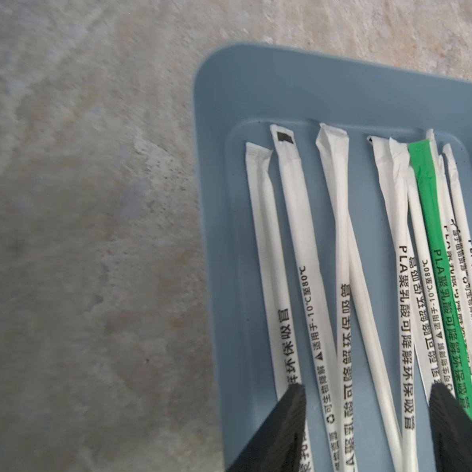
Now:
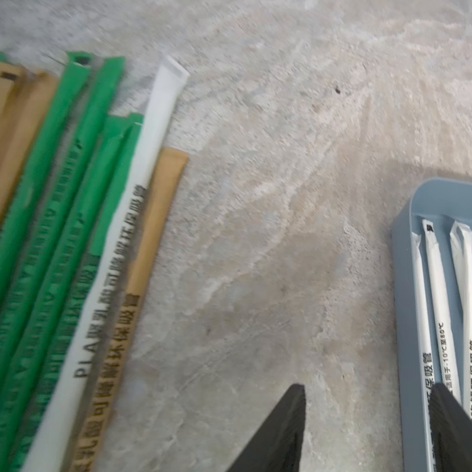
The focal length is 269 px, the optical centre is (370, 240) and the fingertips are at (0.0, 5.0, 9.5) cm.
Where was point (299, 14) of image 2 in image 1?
out of view
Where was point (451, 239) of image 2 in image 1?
[320, 152]
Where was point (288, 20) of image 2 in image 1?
out of view
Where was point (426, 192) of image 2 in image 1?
[248, 68]
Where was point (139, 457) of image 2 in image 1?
out of view
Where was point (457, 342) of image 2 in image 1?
[329, 289]
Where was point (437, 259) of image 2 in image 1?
[298, 181]
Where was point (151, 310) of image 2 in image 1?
out of view
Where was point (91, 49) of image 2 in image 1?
out of view
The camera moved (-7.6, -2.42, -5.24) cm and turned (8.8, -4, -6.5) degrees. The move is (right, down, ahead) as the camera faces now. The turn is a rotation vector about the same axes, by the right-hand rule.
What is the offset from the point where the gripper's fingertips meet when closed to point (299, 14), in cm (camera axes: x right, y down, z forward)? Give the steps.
Match in image 1: out of view, so can't triangulate
Depth ≈ 21.9 cm
Right of the camera ≈ -5.8 cm
Down from the camera ≈ -17.3 cm
From the fingertips = (right, down, depth) − fingertips = (-5.8, -17.3, 21.9) − (0.0, 5.0, 9.5) = (-5.8, -22.3, 12.4) cm
Would closing now pinch that exact spot? no
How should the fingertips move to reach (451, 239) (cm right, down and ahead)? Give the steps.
Match in image 1: (320, 152)
Lens distortion: small
With the camera's turn undone = (320, 152) rotated by (-8.8, 4, 6.5) degrees = (348, 193)
Disparity in x = 348 − 451 = -103 px
Pixels from centre = 348 − 370 = -22 px
Depth = (focal length × move right − pixels from centre × move ahead) / disparity = (269 × (-7.6) − (-22) × (-5.24)) / (-103) = (-2044.4 − 115.28) / (-103) = -2159.68 / (-103) = 21.0 cm
Right of the camera = (x − centre x) × depth / focal length = (451 − 370) × 21.0 / 269 = 6.3 cm
Down from the camera = (y − centre y) × depth / focal length = (239 − 240) × 21.0 / 269 = -0.1 cm
From the fingertips = (right, down, depth) − fingertips = (6.3, -0.1, 21.0) − (0.0, 5.0, 9.5) = (6.3, -5.1, 11.5) cm
Would closing now pinch that exact spot? no
